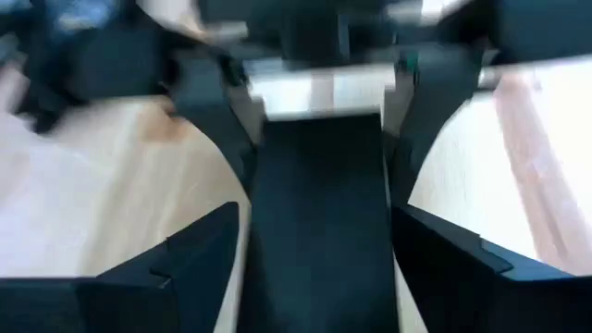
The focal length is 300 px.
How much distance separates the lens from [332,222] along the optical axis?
0.100 meters

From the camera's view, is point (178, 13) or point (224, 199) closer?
point (224, 199)

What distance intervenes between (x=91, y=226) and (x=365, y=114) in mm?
165

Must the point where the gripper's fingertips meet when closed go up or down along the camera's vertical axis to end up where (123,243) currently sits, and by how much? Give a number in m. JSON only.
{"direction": "down", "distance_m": 0.023}

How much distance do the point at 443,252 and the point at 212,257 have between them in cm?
5.9

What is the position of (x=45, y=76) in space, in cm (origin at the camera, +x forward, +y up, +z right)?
(20.1, 6.1, -16.9)

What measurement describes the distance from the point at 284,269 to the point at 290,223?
1.5 cm

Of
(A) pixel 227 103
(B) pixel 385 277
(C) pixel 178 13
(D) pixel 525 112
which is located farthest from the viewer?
(C) pixel 178 13

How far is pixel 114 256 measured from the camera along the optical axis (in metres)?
0.160

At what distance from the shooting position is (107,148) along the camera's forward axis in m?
0.199

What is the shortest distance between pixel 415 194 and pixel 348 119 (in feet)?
0.195

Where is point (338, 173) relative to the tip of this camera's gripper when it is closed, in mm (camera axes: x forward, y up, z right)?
(0, 16, 5)

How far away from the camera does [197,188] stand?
0.568 ft

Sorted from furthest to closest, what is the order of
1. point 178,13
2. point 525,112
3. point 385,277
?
point 178,13 > point 525,112 > point 385,277

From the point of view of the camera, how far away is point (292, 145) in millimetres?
119

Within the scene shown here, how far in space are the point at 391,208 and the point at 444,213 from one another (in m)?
0.057

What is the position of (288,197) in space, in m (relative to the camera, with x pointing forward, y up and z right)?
(0.107, -0.011, -0.003)

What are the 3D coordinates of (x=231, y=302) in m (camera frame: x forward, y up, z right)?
(0.140, -0.064, -0.030)

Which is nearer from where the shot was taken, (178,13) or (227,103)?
(227,103)

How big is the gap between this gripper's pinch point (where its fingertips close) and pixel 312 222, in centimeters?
1.0

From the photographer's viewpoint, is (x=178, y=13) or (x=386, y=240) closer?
(x=386, y=240)

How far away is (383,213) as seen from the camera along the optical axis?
0.099 meters

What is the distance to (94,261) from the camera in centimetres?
16.1

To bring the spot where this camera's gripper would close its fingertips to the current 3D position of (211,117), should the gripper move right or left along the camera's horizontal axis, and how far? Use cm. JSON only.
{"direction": "left", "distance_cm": 4.3}

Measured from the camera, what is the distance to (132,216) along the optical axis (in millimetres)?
171

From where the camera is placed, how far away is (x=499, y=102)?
0.555 ft

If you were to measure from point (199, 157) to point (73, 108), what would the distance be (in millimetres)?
119
